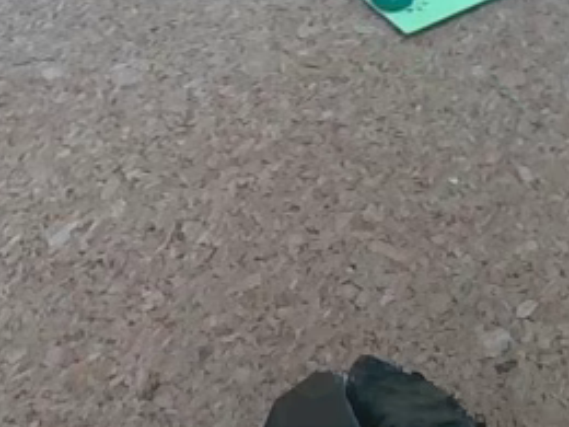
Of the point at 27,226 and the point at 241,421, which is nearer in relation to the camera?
the point at 241,421

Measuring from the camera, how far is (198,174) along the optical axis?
0.432 ft

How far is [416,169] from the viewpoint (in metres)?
0.131

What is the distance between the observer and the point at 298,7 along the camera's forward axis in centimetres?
15.8

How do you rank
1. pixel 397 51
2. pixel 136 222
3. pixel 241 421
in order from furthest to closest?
pixel 397 51
pixel 136 222
pixel 241 421

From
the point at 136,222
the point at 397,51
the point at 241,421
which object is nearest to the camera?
the point at 241,421

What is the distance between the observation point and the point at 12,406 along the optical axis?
10.6 centimetres

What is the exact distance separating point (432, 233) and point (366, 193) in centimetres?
1.2

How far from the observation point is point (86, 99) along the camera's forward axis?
14.3 centimetres

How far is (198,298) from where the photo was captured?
116 millimetres

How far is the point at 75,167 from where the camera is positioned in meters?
0.133

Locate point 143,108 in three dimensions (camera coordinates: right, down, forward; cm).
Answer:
(-2.3, -1.7, 14.2)

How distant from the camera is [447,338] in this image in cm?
11.1

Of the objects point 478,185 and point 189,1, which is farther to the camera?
point 189,1

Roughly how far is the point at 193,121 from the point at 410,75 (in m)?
0.036

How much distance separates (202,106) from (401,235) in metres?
0.041

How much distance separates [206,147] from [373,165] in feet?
0.084

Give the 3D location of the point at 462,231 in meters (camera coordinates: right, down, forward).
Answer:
(0.025, 0.003, 0.123)

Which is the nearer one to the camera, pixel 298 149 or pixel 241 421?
pixel 241 421

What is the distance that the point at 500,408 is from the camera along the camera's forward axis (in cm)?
10.4

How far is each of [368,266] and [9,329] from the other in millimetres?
49

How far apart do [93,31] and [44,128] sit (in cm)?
2.4

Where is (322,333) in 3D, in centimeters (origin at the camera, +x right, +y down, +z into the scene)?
(0.5, 1.6, 11.2)
